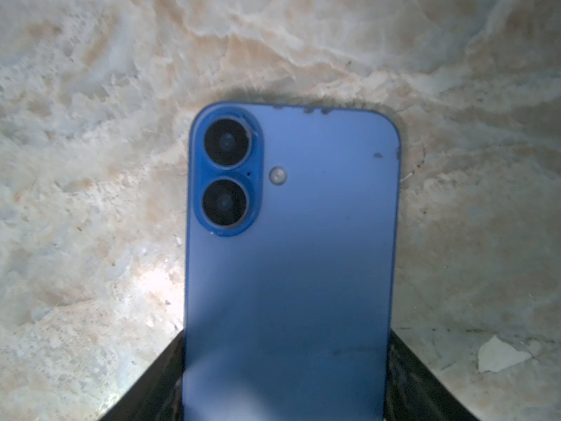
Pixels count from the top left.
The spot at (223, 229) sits 7.7 cm from the camera.
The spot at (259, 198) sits 7.8 cm from the camera.
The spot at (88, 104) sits 8.7 cm from the camera.
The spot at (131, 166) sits 9.0 cm from the camera.
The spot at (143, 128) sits 8.8 cm from the camera.
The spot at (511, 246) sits 8.9 cm from the camera.
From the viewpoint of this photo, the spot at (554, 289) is 9.1 cm away.
